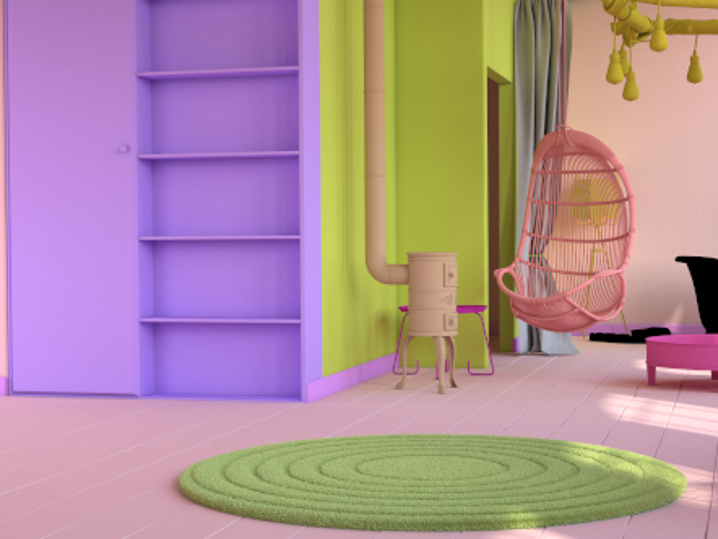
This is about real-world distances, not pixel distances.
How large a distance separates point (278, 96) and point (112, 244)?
1.28 m

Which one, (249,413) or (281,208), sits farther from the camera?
(281,208)

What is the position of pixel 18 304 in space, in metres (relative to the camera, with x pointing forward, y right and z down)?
(8.45, -2.00, 0.20)

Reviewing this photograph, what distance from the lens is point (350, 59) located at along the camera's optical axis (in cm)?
894

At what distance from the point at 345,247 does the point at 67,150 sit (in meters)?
1.77

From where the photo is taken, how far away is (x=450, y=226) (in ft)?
32.9

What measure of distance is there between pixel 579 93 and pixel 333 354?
534 cm

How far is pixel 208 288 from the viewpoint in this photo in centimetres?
841

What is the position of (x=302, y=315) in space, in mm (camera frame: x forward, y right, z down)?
(8029, -313, 258)

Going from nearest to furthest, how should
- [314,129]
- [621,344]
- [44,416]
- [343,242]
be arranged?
[44,416] < [314,129] < [343,242] < [621,344]

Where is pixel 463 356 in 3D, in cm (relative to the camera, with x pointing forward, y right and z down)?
(1003, 73, 60)

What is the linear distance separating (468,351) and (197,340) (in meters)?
2.33

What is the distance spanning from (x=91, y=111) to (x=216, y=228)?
98 cm

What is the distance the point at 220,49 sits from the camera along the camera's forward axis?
836 centimetres

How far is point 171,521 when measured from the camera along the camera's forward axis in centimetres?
473

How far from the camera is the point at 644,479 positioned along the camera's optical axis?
5174 millimetres

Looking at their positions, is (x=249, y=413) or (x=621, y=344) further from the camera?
(x=621, y=344)

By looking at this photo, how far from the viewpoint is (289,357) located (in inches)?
327

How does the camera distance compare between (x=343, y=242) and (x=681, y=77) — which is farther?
(x=681, y=77)

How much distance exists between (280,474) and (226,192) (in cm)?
330

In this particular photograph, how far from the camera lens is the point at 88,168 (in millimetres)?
8311

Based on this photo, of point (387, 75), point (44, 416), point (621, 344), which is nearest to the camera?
point (44, 416)

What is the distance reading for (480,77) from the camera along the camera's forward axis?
9947 mm
